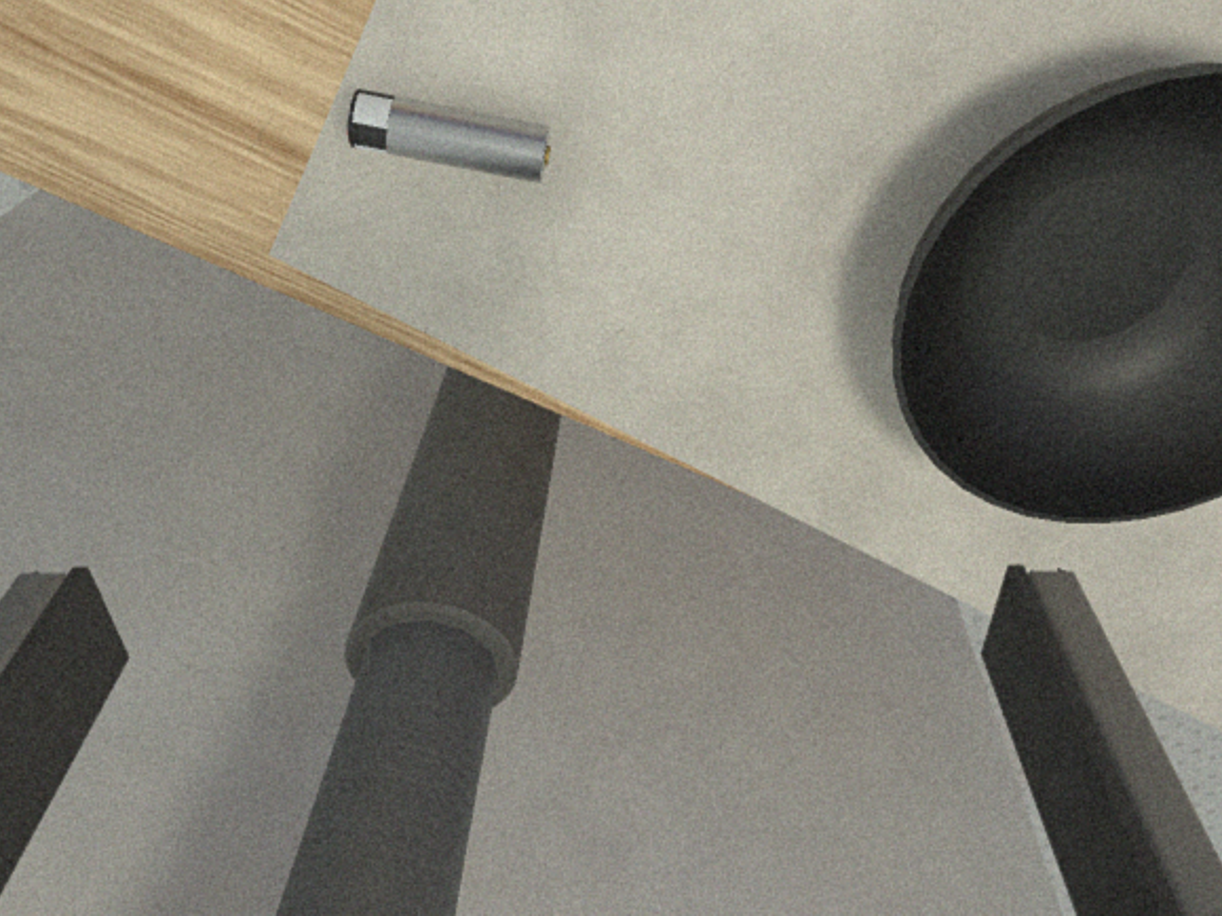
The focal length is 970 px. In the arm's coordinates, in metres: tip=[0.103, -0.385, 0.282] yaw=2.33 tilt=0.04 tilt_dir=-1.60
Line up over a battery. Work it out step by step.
Battery: pixel (448, 136)
Where the gripper would land: (632, 45)
Error right in the picture ≈ -0.065 m
Error up in the picture ≈ -0.028 m
Picture right, in the arm's axes = (cos(yaw), sin(yaw)) = (cos(2.33), sin(2.33)) = (-0.688, 0.725)
Picture up, in the arm's axes = (-sin(yaw), cos(yaw)) = (-0.725, -0.688)
Move = error right × picture right + error up × picture up = -0.065 × (-0.688, 0.725) + (-0.028) × (-0.725, -0.688) = (0.065, -0.028) m
New position = tip + move = (0.103, -0.385) + (0.065, -0.028) = (0.168, -0.413) m
Length of the move = √(0.065² + (-0.028)²) = 0.071 m
Lined up already (within 0.02 m)? 0.071 ≥ 0.02, so no
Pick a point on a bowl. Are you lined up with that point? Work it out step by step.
Bowl: pixel (1132, 298)
Where the gripper would land: (632, 45)
Error right in the picture ≈ 0.206 m
Error up in the picture ≈ -0.096 m
Picture right, in the arm's axes = (cos(yaw), sin(yaw)) = (cos(2.33), sin(2.33)) = (-0.688, 0.725)
Picture up, in the arm's axes = (-sin(yaw), cos(yaw)) = (-0.725, -0.688)
Move = error right × picture right + error up × picture up = 0.206 × (-0.688, 0.725) + (-0.096) × (-0.725, -0.688) = (-0.072, 0.215) m
New position = tip + move = (0.103, -0.385) + (-0.072, 0.215) = (0.031, -0.170) m
Length of the move = √((-0.072)² + 0.215²) = 0.227 m
Lined up (within 0.02 m)? 0.227 ≥ 0.02, so no
